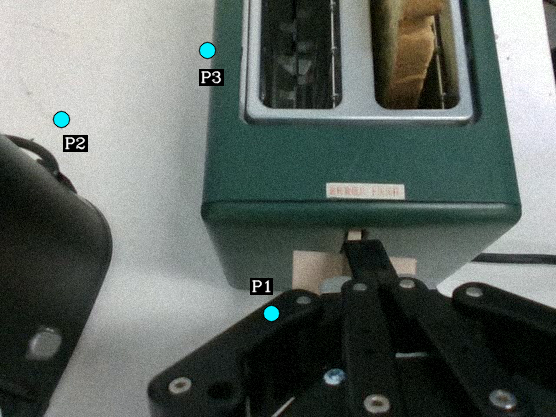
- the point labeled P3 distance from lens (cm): 42
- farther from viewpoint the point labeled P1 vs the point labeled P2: point labeled P2
